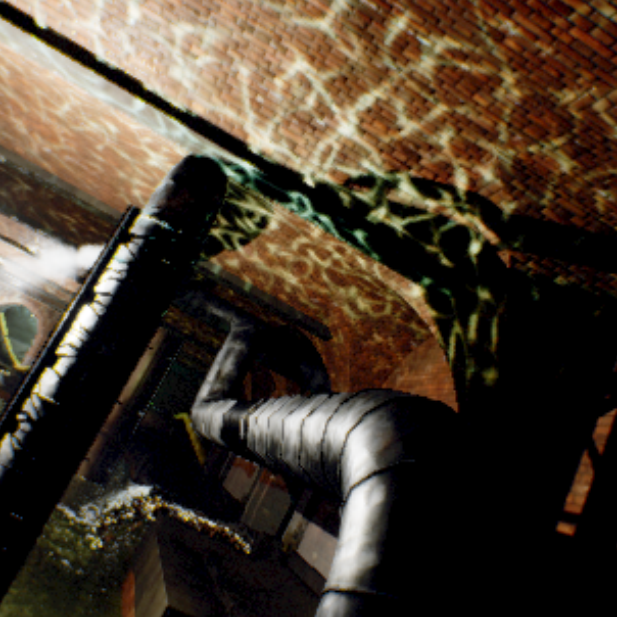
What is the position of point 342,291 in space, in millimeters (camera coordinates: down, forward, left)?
(-278, 10454, -534)

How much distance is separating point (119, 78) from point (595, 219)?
15.4 feet

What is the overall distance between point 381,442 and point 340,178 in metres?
4.36

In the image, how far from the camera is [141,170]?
9.84 m

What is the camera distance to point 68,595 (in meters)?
20.8

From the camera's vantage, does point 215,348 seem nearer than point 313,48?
No

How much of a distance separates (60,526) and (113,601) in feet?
41.7

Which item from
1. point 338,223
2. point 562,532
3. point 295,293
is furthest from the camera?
point 295,293

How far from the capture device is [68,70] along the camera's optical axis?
6651 millimetres

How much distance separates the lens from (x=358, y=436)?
9.20 ft

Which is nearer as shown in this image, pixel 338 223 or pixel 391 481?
pixel 391 481

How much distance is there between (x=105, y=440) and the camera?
2258 centimetres

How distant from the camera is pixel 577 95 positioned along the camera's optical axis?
440cm

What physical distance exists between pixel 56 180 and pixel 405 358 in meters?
6.67

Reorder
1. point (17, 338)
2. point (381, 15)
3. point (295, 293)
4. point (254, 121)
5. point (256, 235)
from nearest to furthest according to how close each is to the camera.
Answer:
point (381, 15) < point (254, 121) < point (256, 235) < point (295, 293) < point (17, 338)

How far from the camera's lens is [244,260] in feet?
36.3

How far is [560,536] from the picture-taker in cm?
548

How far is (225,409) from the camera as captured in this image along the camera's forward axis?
24.5 ft

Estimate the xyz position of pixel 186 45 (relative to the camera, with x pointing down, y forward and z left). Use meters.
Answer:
(-2.35, 5.85, 1.09)

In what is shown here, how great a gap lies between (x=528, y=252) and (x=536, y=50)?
90.7 inches

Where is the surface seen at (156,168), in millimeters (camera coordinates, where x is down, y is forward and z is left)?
(-2044, 9532, 2227)

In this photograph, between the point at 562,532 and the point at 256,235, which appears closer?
the point at 562,532

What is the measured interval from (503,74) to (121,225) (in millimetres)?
3766
